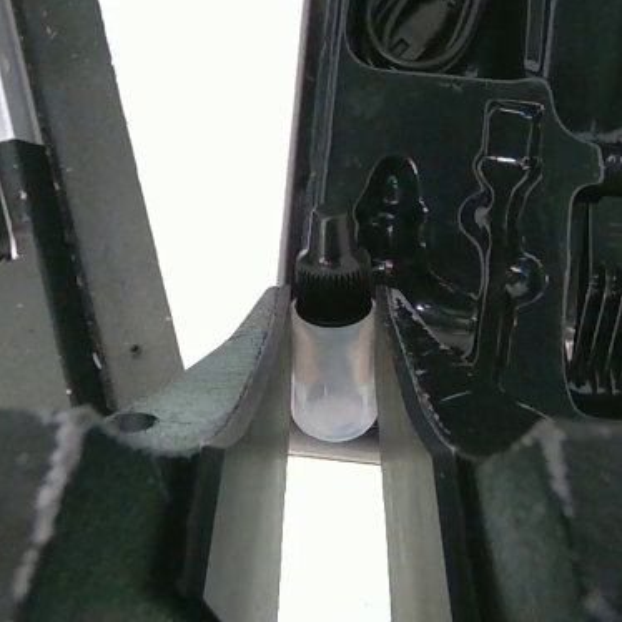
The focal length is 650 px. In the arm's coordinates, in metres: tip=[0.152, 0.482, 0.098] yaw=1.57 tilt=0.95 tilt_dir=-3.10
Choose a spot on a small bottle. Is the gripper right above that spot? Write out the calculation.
Small bottle: pixel (335, 385)
Going straight down, the gripper lands at: (334, 301)
Error right in the picture ≈ 0.000 m
Error up in the picture ≈ -0.017 m
Picture right, in the arm's axes = (cos(yaw), sin(yaw)) = (cos(1.57), sin(1.57)) = (0.001, 1.000)
Picture up, in the arm's axes = (-sin(yaw), cos(yaw)) = (-1.000, 0.001)
Move = error right · picture right + error up · picture up = 0.000 · (0.001, 1.000) + (-0.017) · (-1.000, 0.001) = (0.017, 0.000) m
Goal = tip + move = (0.152, 0.482) + (0.017, 0.000) = (0.169, 0.482) m
Distance to move = √(0.017² + 0.000²) = 0.017 m
Lined up (within 0.02 m)? 0.017 < 0.02, so yes
